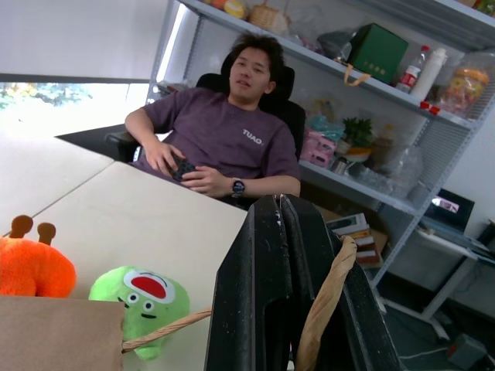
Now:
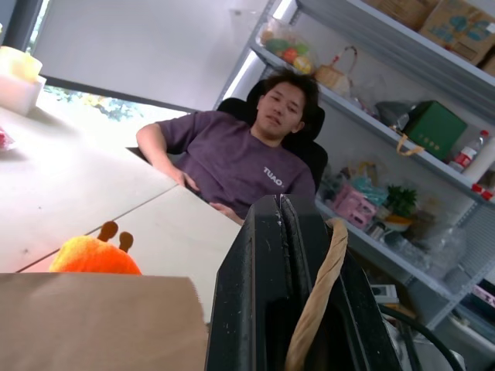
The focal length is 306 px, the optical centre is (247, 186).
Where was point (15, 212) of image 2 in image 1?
out of view
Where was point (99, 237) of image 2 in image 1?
[11, 234]
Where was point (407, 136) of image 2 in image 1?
[352, 65]
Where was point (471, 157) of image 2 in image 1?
[416, 75]
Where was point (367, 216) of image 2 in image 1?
[328, 153]
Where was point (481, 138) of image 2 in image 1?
[422, 54]
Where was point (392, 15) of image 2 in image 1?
out of view
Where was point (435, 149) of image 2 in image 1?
[381, 74]
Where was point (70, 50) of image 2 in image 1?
out of view
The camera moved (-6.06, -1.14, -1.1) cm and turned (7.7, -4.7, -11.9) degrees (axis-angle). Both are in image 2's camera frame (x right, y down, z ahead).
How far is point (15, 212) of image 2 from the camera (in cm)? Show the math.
Same point in image 1: out of view, so can't triangulate
Depth ~ 34.3 cm
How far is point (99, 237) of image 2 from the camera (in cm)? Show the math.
Same point in image 1: (11, 234)
Lens distortion: small
With the camera's turn undone = (11, 234) rotated by (-7.7, 4.7, 11.9) degrees = (36, 227)
Parallax in x = 36 - 99 = -63 px
Pixels from centre = 36 - 247 = -211 px
Depth = (focal length * move right - pixels from centre * move ahead) / parallax = (306 * (-6.06) - (-211) * (-1.1)) / (-63) = (-1854.36 - 232.1) / (-63) = -2086.46 / (-63) = 33.1 cm
